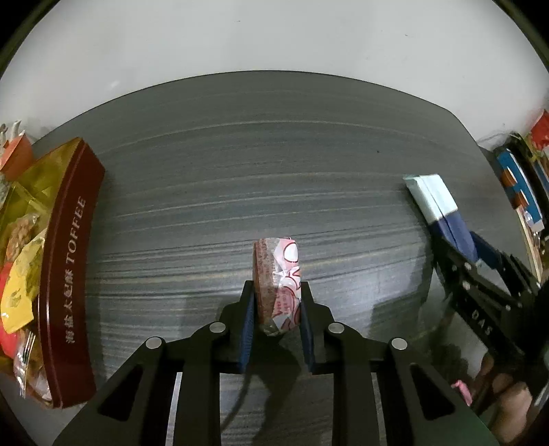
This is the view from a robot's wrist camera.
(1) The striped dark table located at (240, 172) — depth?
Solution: 16.2cm
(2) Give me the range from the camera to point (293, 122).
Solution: 19.5cm
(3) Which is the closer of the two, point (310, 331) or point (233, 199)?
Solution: point (310, 331)
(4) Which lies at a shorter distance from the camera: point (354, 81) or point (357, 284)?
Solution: point (357, 284)
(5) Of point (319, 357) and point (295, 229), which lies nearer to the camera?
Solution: point (319, 357)
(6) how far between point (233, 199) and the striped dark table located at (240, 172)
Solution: 2.6cm
